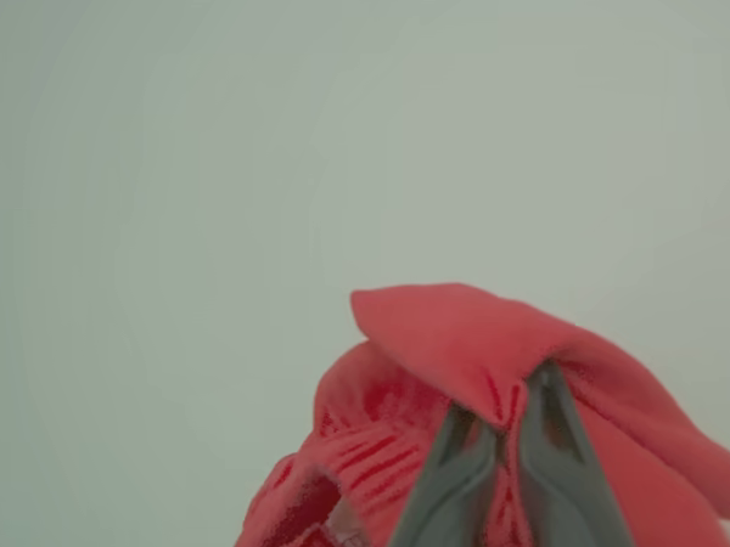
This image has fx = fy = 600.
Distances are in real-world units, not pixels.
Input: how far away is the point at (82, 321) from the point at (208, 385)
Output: around 3.3 inches
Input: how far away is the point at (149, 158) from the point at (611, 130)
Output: around 11.4 inches
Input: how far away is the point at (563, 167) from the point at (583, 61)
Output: around 2.7 inches
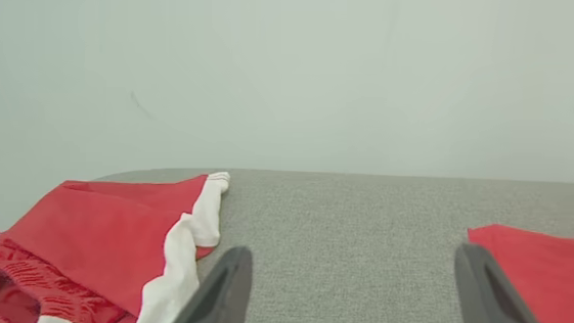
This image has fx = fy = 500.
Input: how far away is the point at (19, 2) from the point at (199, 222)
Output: around 17.7 inches
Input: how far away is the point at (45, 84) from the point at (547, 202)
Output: around 24.0 inches
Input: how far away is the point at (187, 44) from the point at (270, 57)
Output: around 3.9 inches
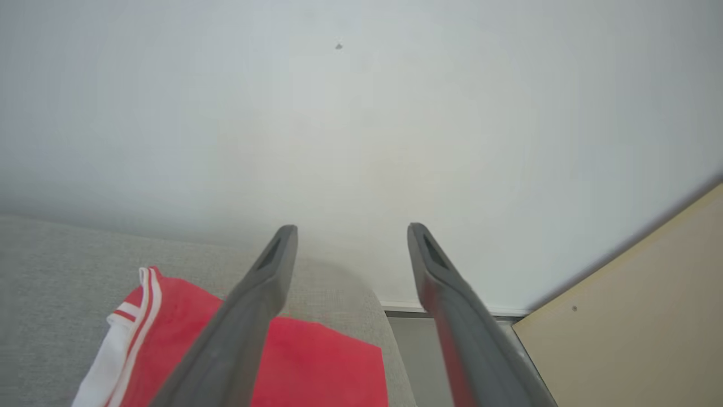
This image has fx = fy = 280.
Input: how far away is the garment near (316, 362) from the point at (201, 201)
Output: around 10.1 inches
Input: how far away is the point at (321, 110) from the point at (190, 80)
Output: around 5.1 inches
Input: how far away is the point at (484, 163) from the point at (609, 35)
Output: around 8.1 inches
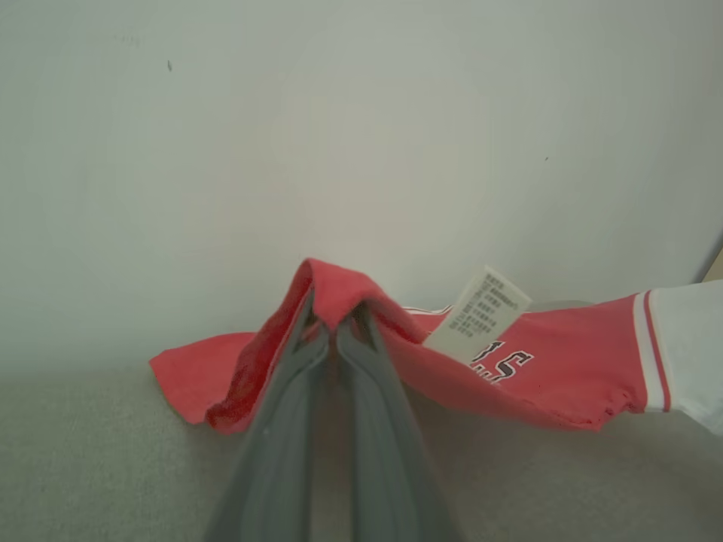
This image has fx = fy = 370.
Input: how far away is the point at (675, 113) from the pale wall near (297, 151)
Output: around 30.9 inches
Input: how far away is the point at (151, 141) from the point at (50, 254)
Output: around 6.2 inches
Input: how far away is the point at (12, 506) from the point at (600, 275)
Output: around 40.4 inches
